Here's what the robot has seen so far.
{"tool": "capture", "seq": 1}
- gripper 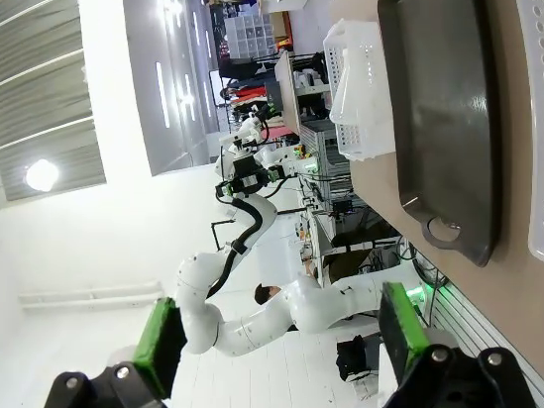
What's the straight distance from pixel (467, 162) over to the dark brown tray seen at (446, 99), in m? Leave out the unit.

0.09

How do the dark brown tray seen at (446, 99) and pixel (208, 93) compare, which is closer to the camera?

dark brown tray seen at (446, 99)

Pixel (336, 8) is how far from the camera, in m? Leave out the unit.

0.89

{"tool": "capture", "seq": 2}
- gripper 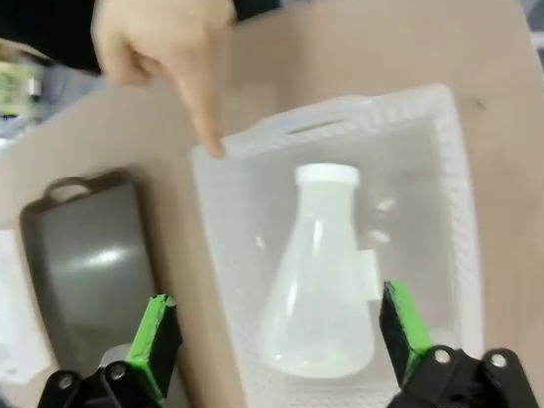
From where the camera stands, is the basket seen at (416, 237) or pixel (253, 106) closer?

basket seen at (416, 237)

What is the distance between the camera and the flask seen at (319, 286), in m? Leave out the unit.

0.27

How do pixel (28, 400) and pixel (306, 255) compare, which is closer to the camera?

pixel (306, 255)

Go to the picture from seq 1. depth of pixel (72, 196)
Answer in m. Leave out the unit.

4.15

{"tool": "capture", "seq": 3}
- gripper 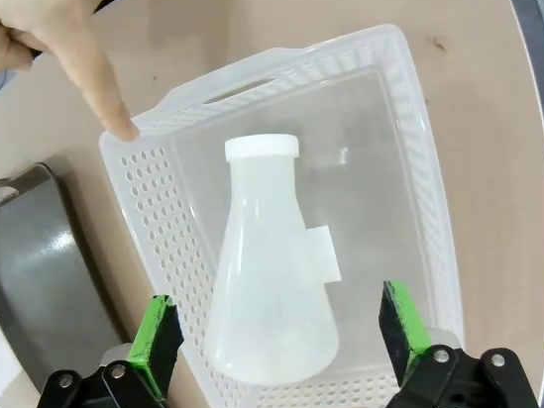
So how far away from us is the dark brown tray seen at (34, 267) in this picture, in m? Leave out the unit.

0.39

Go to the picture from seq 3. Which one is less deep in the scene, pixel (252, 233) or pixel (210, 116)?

pixel (252, 233)

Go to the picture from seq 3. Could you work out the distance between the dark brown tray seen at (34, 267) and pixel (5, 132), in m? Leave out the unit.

0.18

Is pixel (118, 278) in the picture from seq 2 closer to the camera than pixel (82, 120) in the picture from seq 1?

Yes

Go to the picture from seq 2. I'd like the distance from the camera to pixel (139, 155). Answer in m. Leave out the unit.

0.42

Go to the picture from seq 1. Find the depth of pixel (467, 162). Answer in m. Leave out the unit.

0.42

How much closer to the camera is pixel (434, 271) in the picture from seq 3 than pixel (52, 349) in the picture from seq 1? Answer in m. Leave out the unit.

3.43

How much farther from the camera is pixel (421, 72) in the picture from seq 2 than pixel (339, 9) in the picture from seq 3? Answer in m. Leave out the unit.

0.05

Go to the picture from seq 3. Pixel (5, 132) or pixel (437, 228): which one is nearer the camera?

pixel (437, 228)

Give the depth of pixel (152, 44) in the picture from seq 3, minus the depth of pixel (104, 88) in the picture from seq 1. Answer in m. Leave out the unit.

-3.64

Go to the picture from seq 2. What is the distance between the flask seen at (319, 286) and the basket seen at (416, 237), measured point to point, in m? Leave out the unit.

0.11

